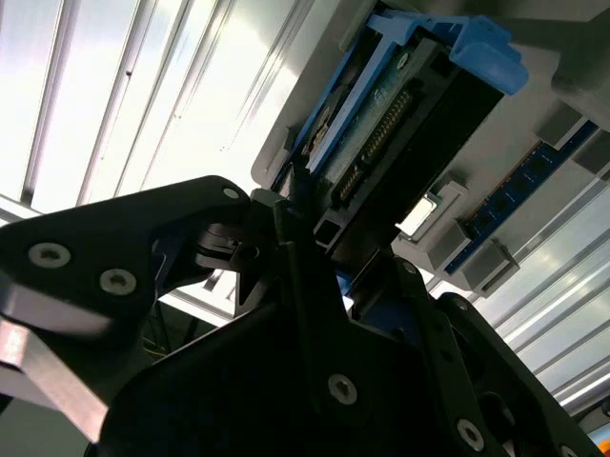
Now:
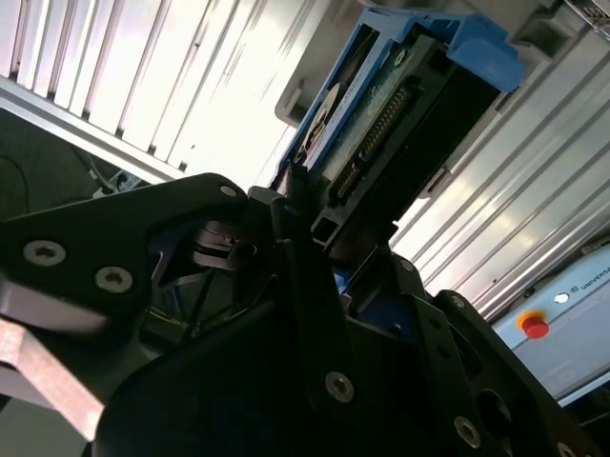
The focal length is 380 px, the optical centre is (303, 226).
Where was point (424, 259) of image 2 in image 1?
hidden
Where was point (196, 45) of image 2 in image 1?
[128, 73]
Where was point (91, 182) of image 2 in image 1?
hidden
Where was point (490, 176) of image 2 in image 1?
[568, 260]
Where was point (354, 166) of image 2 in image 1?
moved
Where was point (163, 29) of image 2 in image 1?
[72, 50]
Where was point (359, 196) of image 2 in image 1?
moved
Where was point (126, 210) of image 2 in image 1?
on the gripper
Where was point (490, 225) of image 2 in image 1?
[561, 321]
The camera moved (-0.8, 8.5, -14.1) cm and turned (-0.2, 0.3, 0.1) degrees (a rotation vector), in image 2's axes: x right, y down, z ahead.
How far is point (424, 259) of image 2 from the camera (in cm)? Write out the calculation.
In image 1: hidden, so can't triangulate
Depth by eye ≈ 51.0 cm
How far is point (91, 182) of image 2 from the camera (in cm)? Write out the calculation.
In image 1: hidden, so can't triangulate
Depth by eye ≈ 138.6 cm
